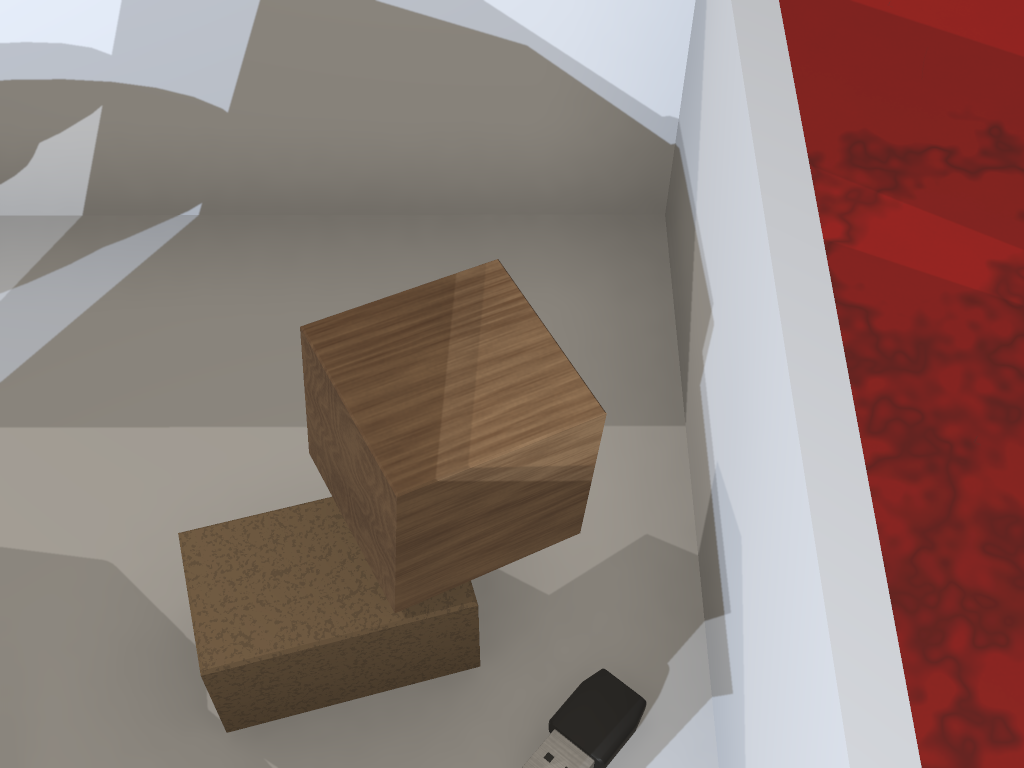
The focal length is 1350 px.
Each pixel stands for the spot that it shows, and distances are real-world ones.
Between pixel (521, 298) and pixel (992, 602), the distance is 151 mm.
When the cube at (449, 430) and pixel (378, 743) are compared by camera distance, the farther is pixel (378, 743).
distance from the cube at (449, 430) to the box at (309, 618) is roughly 61 mm
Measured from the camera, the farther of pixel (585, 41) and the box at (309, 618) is pixel (585, 41).
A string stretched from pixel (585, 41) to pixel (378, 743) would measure 189 mm.
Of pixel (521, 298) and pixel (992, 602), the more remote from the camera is pixel (992, 602).
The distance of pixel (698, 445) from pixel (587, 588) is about 47 mm.
